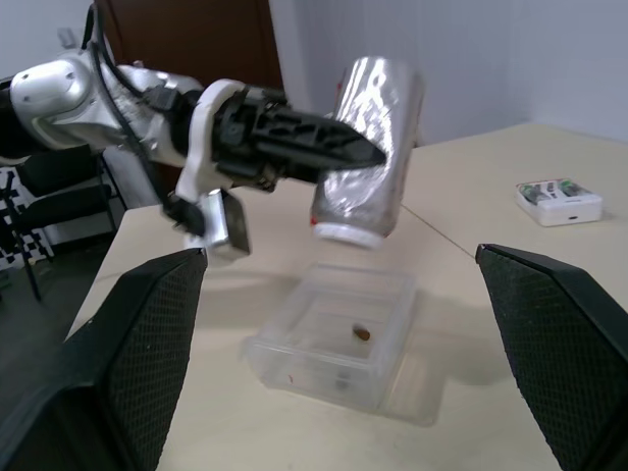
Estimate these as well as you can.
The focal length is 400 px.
Find the distance between the box at <338, 337> and the camera.
[a] 17 cm
[b] 32 cm
[c] 106 cm
[d] 58 cm
-> [b] 32 cm
How far away from the viewer does the spot at pixel <178, 90> sit?
[a] 49 cm
[b] 26 cm
-> [b] 26 cm
Which is the far one, the spot at pixel <390, 467> or the spot at pixel <120, 305>?
[a] the spot at pixel <120, 305>
[b] the spot at pixel <390, 467>
-> [b] the spot at pixel <390, 467>
What is the depth value of the spot at pixel <282, 106>?
[a] 24 cm
[b] 11 cm
[c] 16 cm
[d] 7 cm
-> [a] 24 cm
Which of the spot at pixel <41, 115> or the spot at pixel <309, 147> is the shorter distance from the camera?
[a] the spot at pixel <309, 147>
[b] the spot at pixel <41, 115>
-> [a] the spot at pixel <309, 147>
